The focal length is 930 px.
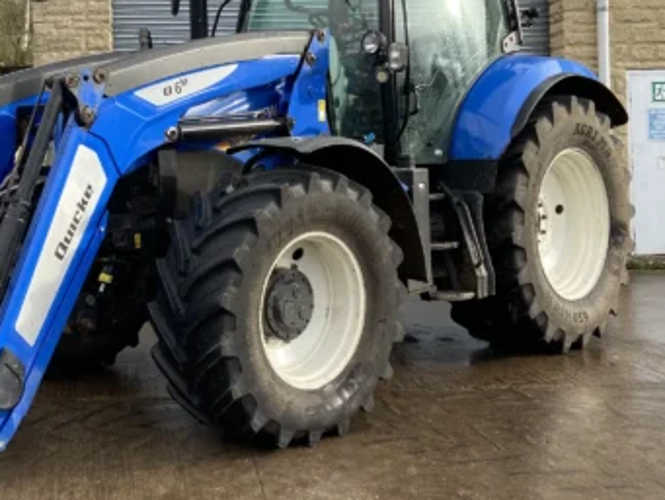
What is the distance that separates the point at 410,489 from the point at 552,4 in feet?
23.2

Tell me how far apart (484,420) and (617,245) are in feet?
6.63

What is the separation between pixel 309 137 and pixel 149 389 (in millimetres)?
1764

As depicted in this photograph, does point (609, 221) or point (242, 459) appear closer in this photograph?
point (242, 459)

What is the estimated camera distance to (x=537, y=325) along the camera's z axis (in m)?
5.50

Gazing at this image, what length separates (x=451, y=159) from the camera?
5.33 metres

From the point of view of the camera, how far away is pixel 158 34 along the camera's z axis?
30.0 ft

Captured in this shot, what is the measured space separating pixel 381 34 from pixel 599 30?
16.6 feet

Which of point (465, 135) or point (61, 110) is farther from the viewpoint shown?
point (465, 135)

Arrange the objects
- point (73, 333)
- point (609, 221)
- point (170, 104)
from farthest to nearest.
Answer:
point (609, 221) > point (73, 333) > point (170, 104)

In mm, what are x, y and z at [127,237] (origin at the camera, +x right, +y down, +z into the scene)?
(-920, -55, 4109)

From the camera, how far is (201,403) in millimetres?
3735

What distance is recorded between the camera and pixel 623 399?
494cm

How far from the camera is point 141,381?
519 centimetres

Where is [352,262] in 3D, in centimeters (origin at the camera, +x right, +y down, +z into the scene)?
(8, 5, 419)

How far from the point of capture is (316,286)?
426cm

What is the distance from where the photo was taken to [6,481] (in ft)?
12.1

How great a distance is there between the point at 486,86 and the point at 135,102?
2370 millimetres

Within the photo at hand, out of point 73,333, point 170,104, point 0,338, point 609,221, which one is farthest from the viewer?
point 609,221

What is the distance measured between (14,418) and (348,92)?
2.61 metres

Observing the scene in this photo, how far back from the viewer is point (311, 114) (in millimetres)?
4547

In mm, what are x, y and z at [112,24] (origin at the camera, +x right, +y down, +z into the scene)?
(-2152, -2206, 8778)

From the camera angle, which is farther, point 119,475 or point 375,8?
point 375,8
